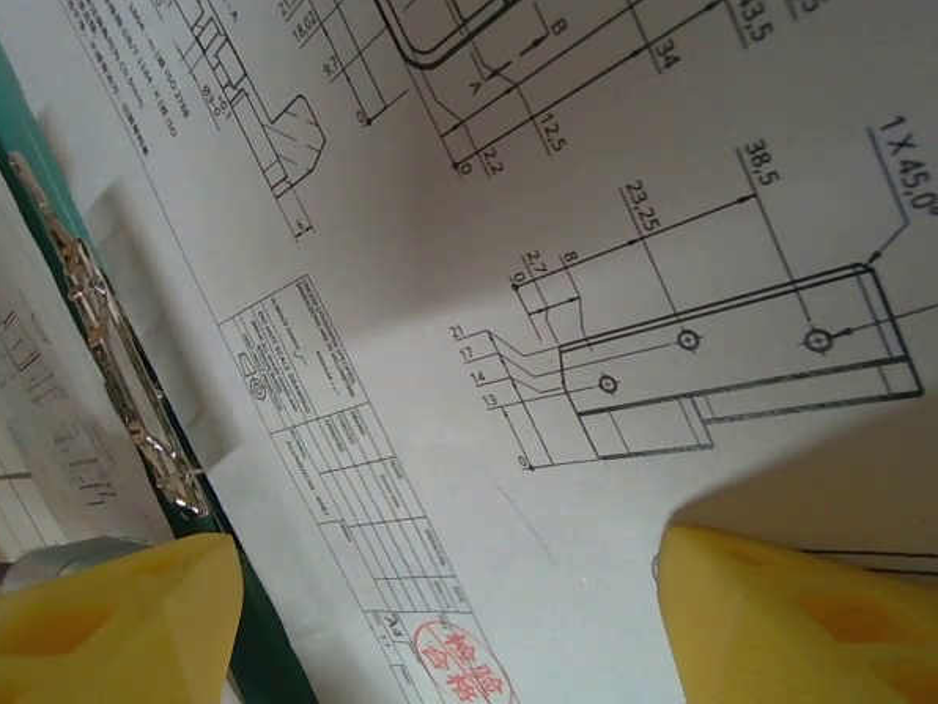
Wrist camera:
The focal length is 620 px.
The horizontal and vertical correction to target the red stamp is 0.4 cm right and 5.3 cm down.
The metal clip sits 11.7 cm from the gripper's fingertips.
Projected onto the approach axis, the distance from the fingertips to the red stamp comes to 2.0 cm.
